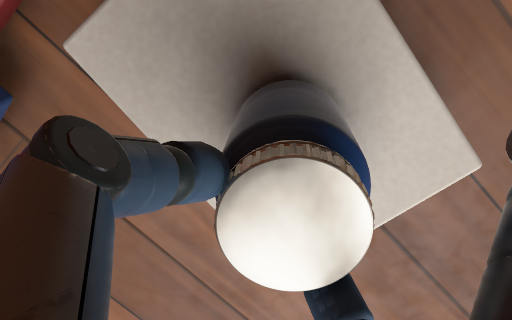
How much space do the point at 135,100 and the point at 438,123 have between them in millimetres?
185

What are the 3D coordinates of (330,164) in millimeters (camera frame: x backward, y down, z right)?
(-129, 2, 25)

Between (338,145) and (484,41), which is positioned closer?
(338,145)

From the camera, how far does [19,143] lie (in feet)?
1.167

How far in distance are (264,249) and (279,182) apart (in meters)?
0.028

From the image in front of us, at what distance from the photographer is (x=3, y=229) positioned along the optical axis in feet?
0.201

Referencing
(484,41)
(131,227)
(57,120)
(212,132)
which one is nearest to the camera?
(57,120)

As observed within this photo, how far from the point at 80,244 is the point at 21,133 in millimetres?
344

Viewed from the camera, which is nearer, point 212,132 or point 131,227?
point 212,132

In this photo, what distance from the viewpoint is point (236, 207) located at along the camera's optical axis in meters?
0.138

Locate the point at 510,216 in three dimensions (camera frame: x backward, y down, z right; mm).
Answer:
(-62, 9, 41)

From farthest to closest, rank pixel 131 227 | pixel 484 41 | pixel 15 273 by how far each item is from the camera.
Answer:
pixel 131 227 → pixel 484 41 → pixel 15 273

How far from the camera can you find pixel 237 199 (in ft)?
0.447

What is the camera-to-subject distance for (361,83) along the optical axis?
0.227 meters

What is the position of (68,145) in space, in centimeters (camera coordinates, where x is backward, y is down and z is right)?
(-7.9, -0.3, -3.8)

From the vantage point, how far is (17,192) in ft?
0.223

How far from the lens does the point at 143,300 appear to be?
42.2 cm

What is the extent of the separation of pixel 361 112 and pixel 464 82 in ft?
0.437

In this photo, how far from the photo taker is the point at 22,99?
339mm

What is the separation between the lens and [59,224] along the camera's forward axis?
0.064m

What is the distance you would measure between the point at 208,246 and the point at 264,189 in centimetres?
27.0

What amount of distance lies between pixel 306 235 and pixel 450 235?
284 mm

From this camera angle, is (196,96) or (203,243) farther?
(203,243)
